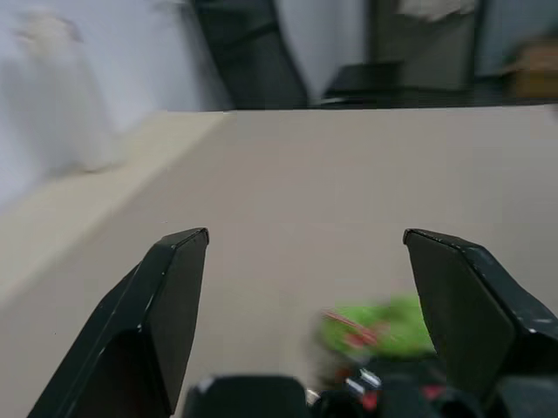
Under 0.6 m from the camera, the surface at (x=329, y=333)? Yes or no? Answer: Yes
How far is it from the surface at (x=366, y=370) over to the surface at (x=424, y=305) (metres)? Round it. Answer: About 0.15 m
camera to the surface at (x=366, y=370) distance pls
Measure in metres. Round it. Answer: About 0.21 m
